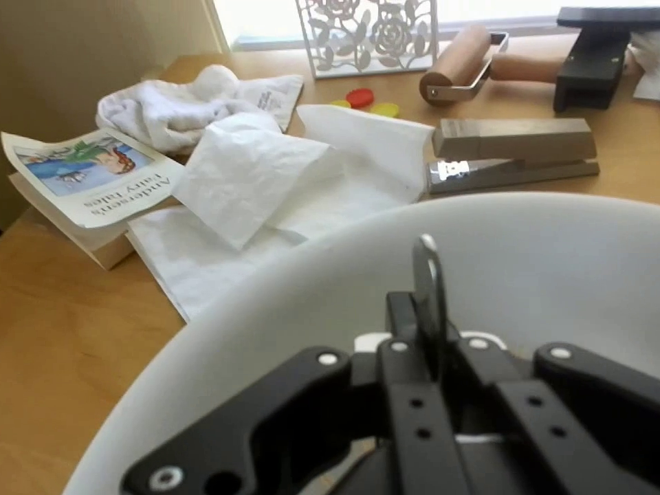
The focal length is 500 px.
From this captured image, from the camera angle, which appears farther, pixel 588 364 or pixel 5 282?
pixel 5 282

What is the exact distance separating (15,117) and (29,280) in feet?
2.83

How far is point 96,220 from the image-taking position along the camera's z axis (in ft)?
1.48

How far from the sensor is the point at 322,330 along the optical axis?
0.20m

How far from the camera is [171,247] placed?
17.79 inches

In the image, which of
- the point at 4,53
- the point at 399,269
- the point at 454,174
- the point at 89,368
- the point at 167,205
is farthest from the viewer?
the point at 4,53

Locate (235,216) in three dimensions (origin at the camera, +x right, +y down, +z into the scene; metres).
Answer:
(-0.085, -0.027, 0.451)

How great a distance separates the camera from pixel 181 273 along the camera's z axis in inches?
16.98

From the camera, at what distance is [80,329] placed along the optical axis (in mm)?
402

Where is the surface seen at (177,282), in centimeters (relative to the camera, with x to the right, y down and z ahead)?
(-12.8, 3.0, 42.3)

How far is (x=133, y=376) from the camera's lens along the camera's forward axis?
0.36m

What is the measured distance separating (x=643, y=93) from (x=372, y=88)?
28.2 cm

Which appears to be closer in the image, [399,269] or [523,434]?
[523,434]

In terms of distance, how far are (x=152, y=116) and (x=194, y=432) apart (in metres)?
0.53

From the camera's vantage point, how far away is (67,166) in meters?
0.53

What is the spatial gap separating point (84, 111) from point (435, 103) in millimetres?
795

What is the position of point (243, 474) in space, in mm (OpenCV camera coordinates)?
(-15, 39, 86)

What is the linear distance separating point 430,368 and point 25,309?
1.403 ft

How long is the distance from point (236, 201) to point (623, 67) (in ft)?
1.38

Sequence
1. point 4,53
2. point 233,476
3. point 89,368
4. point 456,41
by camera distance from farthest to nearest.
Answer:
point 4,53 > point 456,41 > point 89,368 > point 233,476

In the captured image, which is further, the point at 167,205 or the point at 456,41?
the point at 456,41

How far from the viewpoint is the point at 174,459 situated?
0.281 ft

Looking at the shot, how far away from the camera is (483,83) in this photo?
21.30 inches
